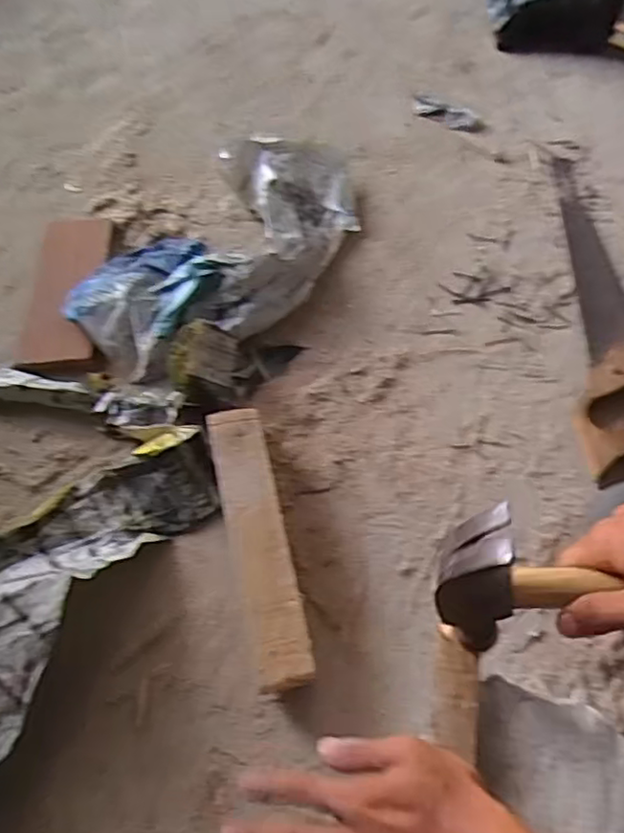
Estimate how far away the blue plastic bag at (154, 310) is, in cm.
70.1
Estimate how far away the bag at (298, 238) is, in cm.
74.8
